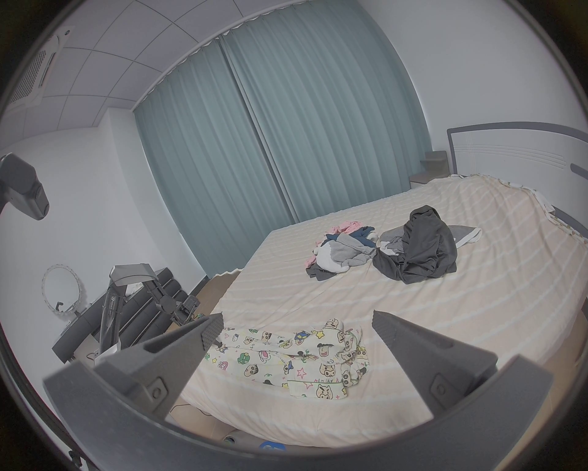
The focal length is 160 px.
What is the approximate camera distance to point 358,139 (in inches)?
53.45

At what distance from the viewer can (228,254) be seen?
2096mm

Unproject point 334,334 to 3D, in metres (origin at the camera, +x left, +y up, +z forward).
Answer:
(-0.113, -0.272, 0.391)

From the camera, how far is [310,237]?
45.93 inches

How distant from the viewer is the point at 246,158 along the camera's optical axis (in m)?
1.558

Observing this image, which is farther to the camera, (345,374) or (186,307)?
(186,307)

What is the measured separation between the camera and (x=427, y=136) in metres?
1.223

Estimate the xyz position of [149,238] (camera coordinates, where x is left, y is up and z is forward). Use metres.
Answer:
(1.788, -0.032, 1.540)

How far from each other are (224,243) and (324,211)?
1.364m

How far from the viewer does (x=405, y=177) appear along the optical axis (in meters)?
1.469

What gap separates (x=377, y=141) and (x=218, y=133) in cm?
167.6

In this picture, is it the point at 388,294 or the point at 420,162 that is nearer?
the point at 388,294

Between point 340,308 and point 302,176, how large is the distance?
1.374m

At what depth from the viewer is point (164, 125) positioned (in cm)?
140.3

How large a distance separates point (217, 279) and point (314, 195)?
1818mm

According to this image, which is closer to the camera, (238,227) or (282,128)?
(282,128)

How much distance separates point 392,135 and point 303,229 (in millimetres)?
1331

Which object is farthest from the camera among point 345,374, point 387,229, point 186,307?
point 387,229

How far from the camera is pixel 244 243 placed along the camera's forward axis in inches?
79.09

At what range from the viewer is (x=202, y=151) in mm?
1544

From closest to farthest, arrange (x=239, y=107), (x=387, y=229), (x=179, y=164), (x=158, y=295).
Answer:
1. (x=158, y=295)
2. (x=387, y=229)
3. (x=239, y=107)
4. (x=179, y=164)

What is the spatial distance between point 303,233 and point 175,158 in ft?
6.114

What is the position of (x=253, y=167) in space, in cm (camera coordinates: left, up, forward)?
(43.6, 72.9, 159.5)
